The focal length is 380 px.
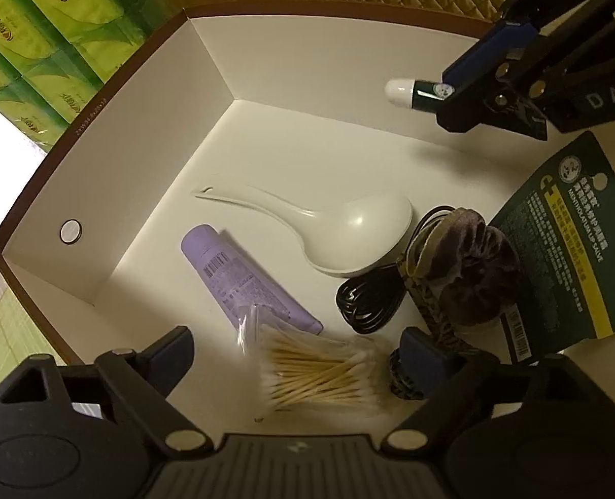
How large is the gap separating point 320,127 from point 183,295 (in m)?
0.175

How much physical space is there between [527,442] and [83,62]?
428 millimetres

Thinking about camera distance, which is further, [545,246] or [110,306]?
[110,306]

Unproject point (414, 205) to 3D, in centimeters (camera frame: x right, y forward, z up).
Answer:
(7.4, 25.3, 3.0)

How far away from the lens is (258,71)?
0.295m

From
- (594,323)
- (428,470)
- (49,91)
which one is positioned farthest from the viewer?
(49,91)

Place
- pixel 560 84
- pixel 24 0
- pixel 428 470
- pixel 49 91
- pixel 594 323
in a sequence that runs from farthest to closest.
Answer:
1. pixel 49 91
2. pixel 24 0
3. pixel 594 323
4. pixel 560 84
5. pixel 428 470

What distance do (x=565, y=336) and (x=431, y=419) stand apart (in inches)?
4.76

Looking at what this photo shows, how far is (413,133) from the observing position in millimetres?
271

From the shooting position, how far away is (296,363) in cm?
20.3

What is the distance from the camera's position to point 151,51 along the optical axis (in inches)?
9.71

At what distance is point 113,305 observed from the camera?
10.93 inches

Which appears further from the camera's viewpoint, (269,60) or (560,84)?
(269,60)

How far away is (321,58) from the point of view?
24.6 cm

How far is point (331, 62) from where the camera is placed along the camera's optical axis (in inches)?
9.71

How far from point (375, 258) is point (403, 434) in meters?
0.144

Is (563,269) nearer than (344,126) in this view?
Yes

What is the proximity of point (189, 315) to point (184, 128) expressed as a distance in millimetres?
164

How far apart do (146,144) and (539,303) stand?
0.296m

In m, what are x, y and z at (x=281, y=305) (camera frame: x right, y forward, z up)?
(-0.016, 0.237, -0.035)

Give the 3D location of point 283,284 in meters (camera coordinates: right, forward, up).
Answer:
(-0.016, 0.253, -0.024)

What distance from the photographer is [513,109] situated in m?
0.135

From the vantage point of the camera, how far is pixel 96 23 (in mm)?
263
